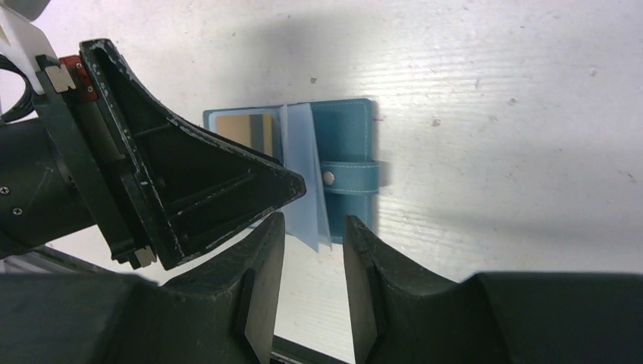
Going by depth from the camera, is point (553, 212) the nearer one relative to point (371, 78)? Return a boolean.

true

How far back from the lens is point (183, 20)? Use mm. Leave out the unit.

296

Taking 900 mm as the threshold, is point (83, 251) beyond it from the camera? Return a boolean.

false

